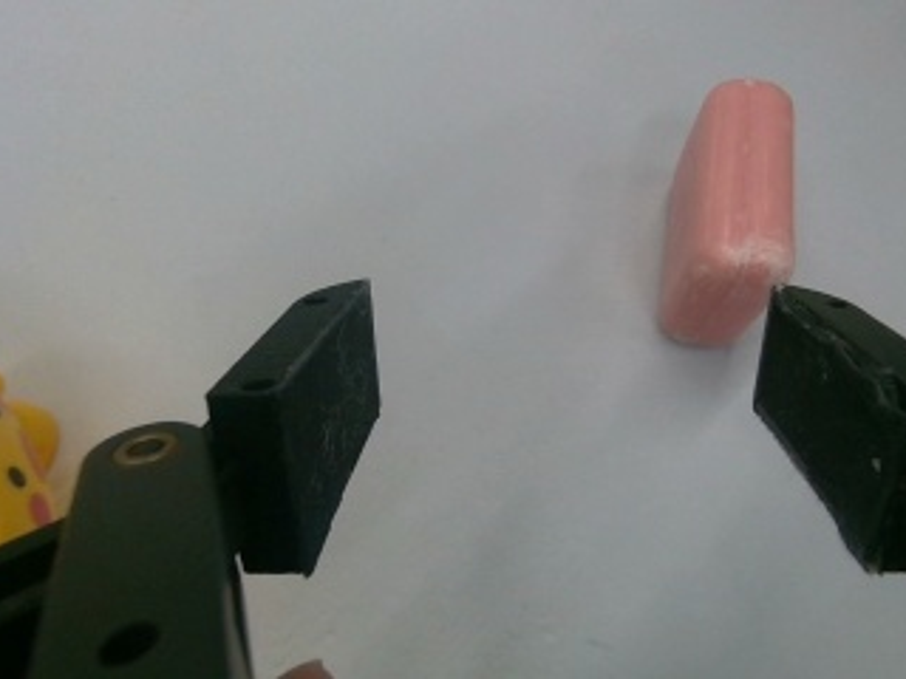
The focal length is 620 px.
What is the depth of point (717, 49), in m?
0.275
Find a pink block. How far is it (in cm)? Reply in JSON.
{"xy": [731, 258], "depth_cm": 17.0}
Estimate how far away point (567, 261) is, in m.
0.227
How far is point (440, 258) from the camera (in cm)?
22.6
